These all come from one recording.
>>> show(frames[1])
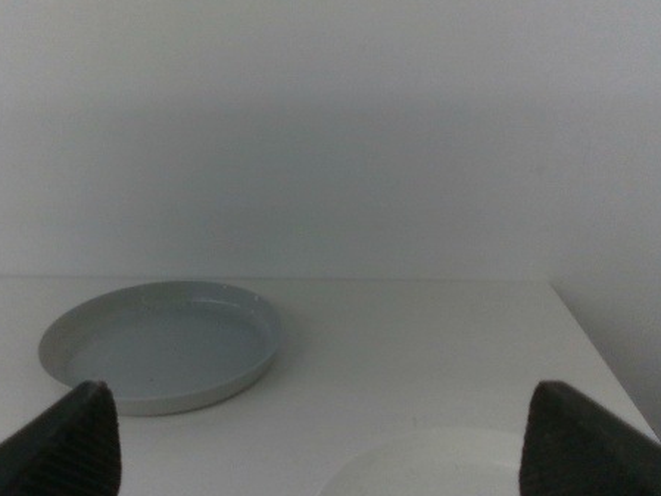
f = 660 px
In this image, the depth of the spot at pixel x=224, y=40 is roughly 572 mm.
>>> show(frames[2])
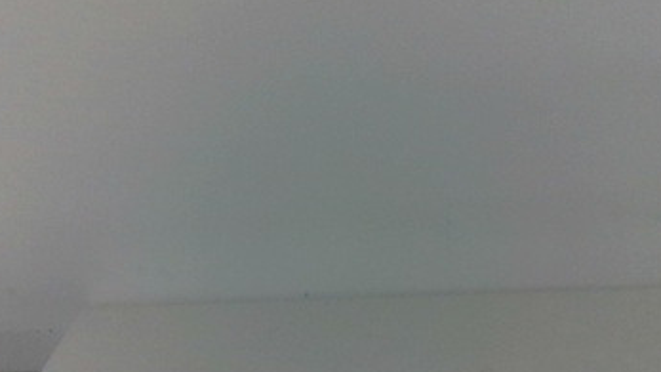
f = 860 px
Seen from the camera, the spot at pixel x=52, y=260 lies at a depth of 653 mm.
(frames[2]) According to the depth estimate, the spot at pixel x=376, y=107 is 608 mm from the camera.
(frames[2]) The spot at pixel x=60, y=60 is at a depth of 603 mm.
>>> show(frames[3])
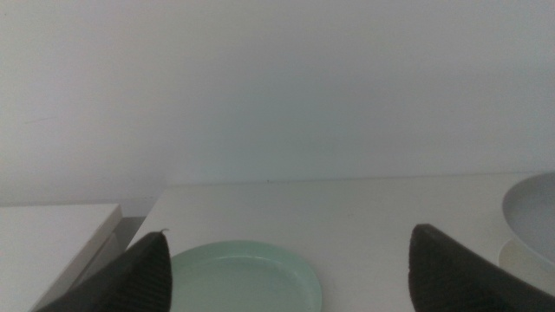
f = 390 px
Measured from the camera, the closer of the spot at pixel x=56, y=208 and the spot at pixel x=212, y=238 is the spot at pixel x=212, y=238.
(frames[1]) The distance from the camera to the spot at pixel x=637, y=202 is 638 mm.
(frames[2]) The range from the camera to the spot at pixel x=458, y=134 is 612 mm.
